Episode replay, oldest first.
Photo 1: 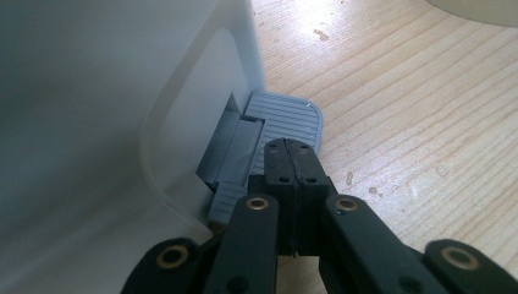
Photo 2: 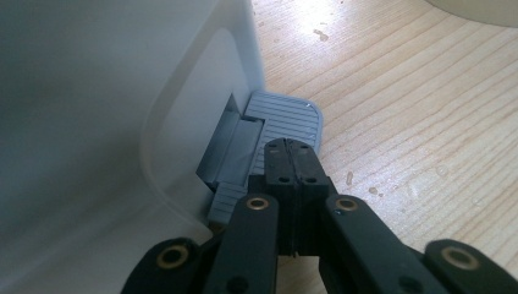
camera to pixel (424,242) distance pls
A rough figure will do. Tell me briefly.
Pixel (424,242) is at a depth of 4in.
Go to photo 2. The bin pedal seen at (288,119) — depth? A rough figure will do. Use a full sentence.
From the look of it, the bin pedal seen at (288,119) is 5in from the camera.
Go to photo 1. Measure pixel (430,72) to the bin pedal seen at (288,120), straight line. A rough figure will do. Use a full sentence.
Between pixel (430,72) and the bin pedal seen at (288,120), the distance is 3in.
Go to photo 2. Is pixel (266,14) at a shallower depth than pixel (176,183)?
Nope
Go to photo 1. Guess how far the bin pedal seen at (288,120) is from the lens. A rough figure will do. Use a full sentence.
Looking through the camera, the bin pedal seen at (288,120) is about 5in away.
